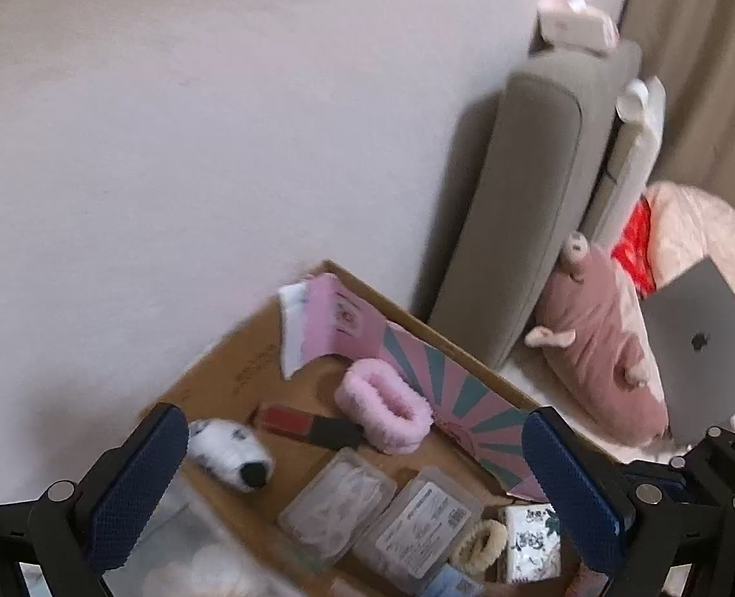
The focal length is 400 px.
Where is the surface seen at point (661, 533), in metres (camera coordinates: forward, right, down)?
(0.049, 0.055, 0.042)

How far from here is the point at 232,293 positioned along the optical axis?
0.25 metres

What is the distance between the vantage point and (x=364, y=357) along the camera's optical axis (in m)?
0.32

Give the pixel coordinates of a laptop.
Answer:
(706, 346)

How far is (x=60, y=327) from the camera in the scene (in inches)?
5.77

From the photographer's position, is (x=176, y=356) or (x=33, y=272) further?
(x=176, y=356)

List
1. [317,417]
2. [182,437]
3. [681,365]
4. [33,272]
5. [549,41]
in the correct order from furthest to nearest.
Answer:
[681,365] > [549,41] > [317,417] > [33,272] > [182,437]

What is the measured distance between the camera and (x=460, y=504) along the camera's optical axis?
0.847 ft

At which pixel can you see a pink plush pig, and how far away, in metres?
(596, 346), 0.528 metres

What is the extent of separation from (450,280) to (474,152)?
0.17 meters

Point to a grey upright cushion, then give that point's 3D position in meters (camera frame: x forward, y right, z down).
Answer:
(525,210), at (0.380, 0.161, -0.090)

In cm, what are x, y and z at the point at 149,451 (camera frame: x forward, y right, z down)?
(7.9, -5.1, 3.6)

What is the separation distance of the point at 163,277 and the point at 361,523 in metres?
0.21

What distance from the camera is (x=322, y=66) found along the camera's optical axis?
0.660ft

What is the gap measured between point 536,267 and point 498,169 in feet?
0.42

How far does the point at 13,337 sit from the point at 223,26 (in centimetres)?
16.7

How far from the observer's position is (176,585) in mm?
205

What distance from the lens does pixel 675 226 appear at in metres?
0.85

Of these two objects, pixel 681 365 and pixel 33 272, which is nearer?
pixel 33 272

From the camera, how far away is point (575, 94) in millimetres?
289

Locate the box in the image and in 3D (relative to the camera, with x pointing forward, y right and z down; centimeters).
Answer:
(227,366), at (26.5, -9.8, 4.7)
